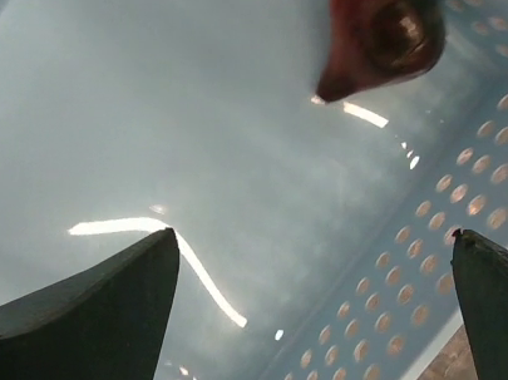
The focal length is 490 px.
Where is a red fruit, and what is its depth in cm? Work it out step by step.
Pixel: (388, 29)
Opposite edges: (331, 23), (444, 40)
Apparent size = √((444 − 331)² + (40 − 23)²) = 114 px
Actual size ≈ 4.3 cm
Depth = focal length × actual size ÷ apparent size = 490 × 4.3 ÷ 114 = 18.5 cm
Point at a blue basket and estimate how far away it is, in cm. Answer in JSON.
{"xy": [123, 31], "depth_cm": 20.5}
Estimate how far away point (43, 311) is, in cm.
8.5
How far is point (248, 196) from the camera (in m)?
0.228
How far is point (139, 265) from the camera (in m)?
0.117
